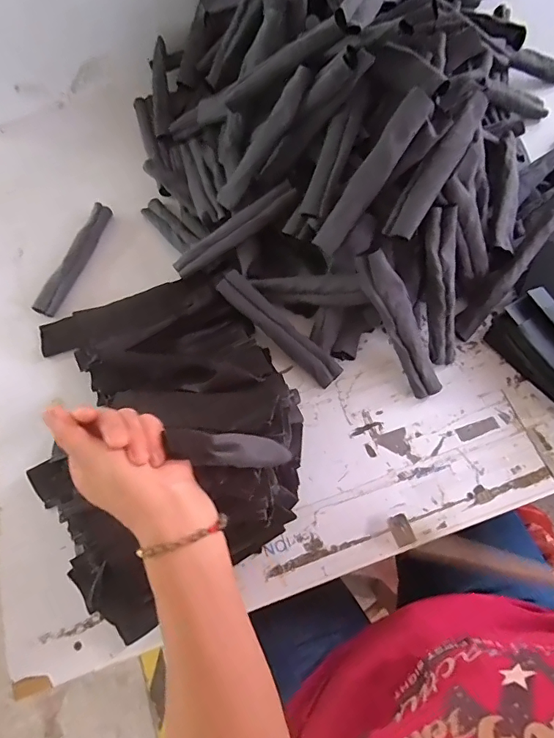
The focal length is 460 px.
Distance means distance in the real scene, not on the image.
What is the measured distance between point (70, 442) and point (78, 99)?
2.362 ft

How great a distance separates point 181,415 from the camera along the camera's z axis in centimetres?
48.9

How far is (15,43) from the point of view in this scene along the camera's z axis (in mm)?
753

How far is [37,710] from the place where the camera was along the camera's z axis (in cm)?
107.5

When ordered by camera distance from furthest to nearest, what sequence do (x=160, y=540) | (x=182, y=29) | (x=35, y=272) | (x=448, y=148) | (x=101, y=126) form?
(x=101, y=126) > (x=182, y=29) > (x=35, y=272) > (x=448, y=148) > (x=160, y=540)

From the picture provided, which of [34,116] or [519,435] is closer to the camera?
[519,435]

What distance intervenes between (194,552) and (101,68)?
82.6cm

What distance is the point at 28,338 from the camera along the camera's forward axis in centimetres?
62.8

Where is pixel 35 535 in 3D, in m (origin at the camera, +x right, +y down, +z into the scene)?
(-0.269, 0.186, 0.513)

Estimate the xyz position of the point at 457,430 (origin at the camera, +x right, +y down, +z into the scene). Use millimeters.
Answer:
(217, 73, 553)

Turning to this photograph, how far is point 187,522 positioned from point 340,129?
46.4 centimetres

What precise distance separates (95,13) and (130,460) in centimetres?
78.3

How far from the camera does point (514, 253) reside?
570mm

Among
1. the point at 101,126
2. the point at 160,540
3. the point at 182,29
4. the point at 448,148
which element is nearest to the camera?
the point at 160,540

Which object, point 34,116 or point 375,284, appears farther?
point 34,116

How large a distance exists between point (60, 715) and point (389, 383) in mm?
1183

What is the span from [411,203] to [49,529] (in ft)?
1.795

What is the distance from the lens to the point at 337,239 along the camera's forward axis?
0.538 meters

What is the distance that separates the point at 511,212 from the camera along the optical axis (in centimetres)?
58.9

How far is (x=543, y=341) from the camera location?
0.544 metres

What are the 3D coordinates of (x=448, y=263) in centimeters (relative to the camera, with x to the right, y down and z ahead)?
(20.3, -12.5, 54.5)

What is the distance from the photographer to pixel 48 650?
18.84 inches

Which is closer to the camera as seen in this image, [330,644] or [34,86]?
[330,644]
